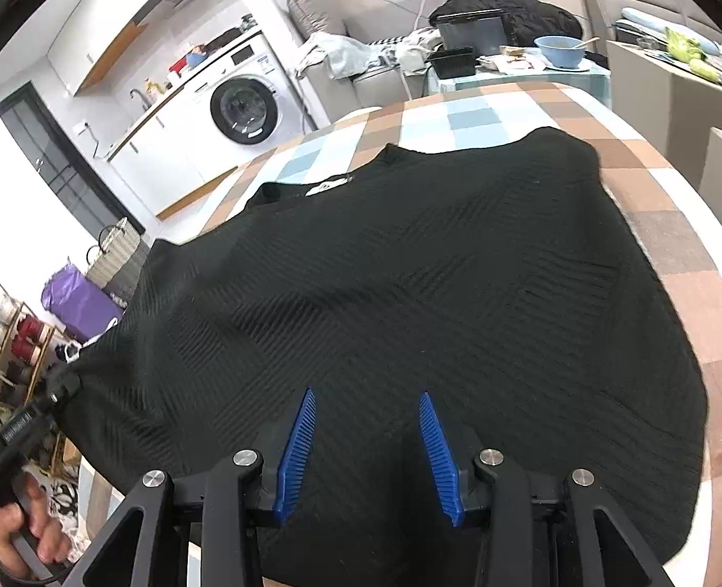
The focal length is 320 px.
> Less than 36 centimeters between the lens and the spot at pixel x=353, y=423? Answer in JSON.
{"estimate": true}
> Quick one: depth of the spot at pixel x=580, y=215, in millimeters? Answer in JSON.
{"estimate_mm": 168}
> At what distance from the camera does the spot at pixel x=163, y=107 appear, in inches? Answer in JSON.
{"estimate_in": 71.3}
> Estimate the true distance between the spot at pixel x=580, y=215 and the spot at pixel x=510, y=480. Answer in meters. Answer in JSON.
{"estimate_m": 0.182}
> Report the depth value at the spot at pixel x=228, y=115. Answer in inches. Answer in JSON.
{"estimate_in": 71.4}
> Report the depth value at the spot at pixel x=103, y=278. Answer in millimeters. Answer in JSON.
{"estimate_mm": 1244}
